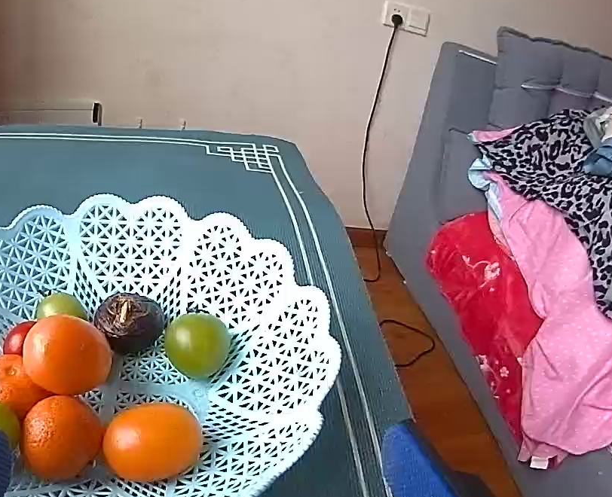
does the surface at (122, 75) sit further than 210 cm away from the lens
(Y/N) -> N
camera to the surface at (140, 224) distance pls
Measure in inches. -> 10.8
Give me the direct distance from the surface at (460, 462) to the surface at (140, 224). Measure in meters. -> 1.149
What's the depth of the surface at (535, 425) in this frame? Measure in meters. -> 0.974
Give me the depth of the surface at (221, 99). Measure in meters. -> 1.424
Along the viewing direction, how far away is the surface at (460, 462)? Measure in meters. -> 1.111
